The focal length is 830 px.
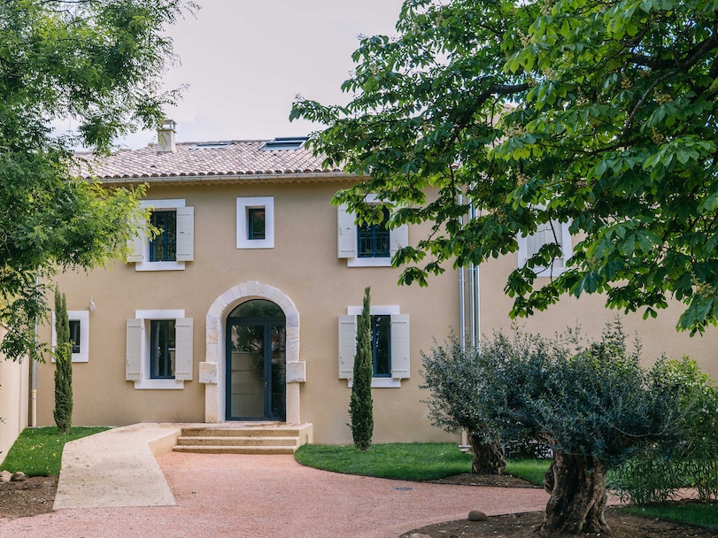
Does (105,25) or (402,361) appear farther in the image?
(402,361)

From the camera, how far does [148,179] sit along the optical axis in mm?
16290

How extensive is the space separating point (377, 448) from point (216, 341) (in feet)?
12.8

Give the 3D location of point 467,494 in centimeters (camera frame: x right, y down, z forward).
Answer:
(132, 273, 1007)

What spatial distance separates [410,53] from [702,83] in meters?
3.23

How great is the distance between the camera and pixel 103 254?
1040cm

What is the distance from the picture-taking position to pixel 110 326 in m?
16.5

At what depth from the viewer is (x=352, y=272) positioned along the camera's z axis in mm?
16276

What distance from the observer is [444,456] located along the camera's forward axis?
13.2 m

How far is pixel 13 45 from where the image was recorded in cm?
956

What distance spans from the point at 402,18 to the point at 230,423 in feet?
31.2

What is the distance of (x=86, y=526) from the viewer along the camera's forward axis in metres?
7.62

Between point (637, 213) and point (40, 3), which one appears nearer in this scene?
point (637, 213)

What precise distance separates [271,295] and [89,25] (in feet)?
23.3

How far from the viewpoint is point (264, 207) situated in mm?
16653

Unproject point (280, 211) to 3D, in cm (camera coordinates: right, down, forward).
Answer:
(-157, -114, 1652)

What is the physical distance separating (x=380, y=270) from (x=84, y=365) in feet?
20.5

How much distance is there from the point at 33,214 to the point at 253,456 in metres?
6.09

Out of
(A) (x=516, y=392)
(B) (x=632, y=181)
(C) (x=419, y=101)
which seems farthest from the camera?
(C) (x=419, y=101)

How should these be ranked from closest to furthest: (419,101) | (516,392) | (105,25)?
(516,392)
(419,101)
(105,25)

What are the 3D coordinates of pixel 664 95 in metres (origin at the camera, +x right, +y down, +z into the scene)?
(2.13, -1.22, 5.93)

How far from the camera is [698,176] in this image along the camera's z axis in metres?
5.75
